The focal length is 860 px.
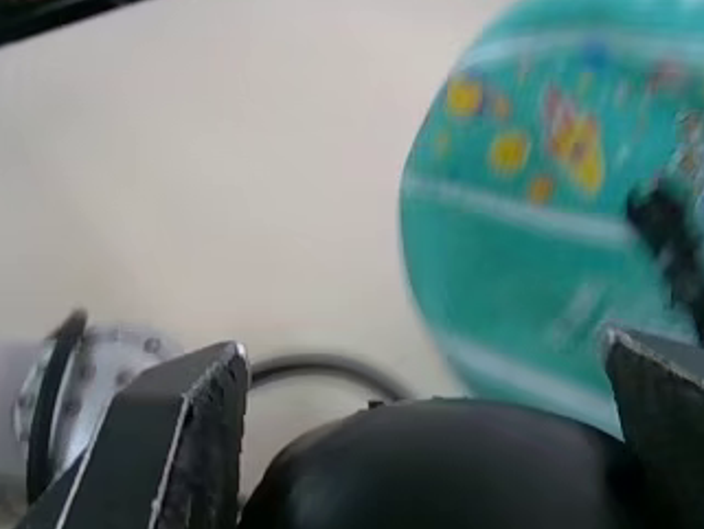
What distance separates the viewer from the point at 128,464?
68mm

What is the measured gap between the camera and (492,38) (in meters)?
0.306

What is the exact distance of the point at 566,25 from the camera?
28.2cm

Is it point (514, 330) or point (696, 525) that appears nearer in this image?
point (696, 525)

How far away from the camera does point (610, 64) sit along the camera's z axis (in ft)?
0.897

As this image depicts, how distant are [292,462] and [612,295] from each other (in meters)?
0.202

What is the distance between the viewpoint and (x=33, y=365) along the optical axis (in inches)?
10.35

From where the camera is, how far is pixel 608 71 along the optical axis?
10.80 inches

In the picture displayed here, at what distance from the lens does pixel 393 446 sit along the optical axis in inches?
3.20

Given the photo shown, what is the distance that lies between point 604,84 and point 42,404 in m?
0.197

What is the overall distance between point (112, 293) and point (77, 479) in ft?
1.232

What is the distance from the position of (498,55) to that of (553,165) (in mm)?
44

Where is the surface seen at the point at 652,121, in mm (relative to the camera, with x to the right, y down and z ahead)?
(92, -43, 269)

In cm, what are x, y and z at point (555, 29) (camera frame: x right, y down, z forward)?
(6.6, -7.6, 28.5)

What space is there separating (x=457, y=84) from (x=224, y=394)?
236 mm

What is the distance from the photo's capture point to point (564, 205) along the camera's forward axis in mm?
282

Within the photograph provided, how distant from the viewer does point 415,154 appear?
312mm

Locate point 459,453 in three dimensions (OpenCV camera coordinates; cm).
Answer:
(1.0, 1.7, 7.9)

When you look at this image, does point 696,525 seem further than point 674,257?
No
